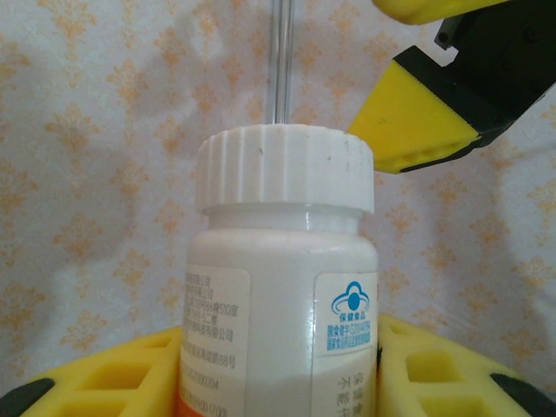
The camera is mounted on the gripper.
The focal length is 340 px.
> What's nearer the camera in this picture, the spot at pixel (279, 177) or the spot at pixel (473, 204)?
the spot at pixel (279, 177)
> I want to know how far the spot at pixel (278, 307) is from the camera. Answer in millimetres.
about 59 millimeters
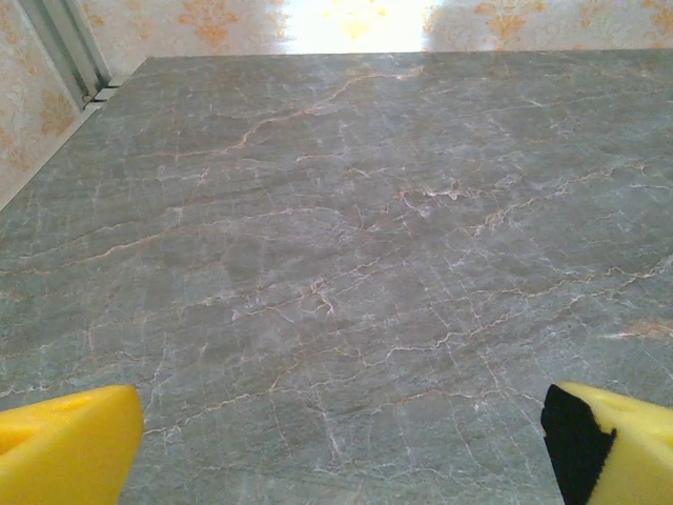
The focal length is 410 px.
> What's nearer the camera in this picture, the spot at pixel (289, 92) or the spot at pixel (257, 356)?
the spot at pixel (257, 356)
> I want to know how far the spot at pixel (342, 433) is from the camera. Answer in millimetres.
about 165 millimeters
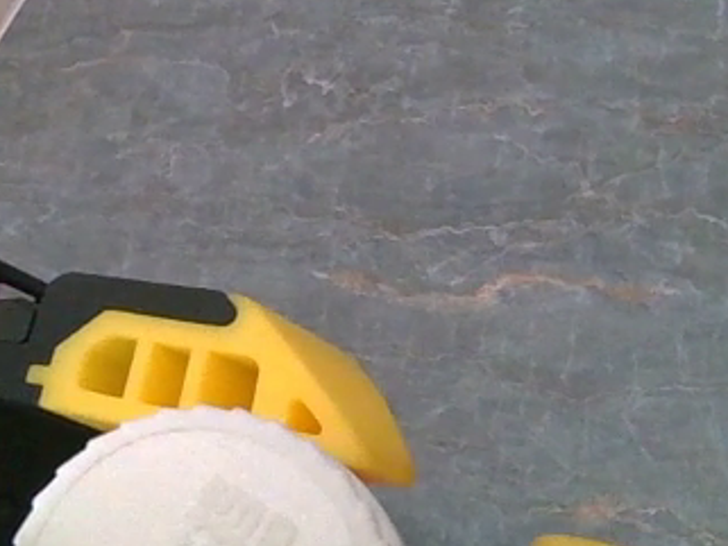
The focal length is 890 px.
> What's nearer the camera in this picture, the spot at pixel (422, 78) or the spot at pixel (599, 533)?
the spot at pixel (599, 533)
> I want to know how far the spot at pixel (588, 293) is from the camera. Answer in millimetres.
about 431 millimeters
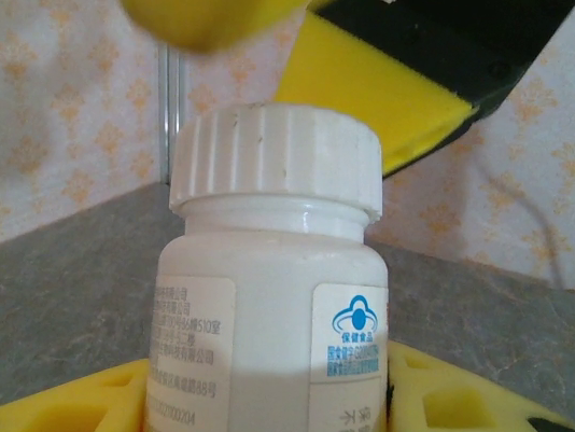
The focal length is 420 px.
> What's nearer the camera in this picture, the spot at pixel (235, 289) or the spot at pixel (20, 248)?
the spot at pixel (235, 289)
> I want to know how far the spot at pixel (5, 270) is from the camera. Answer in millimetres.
about 459 millimeters
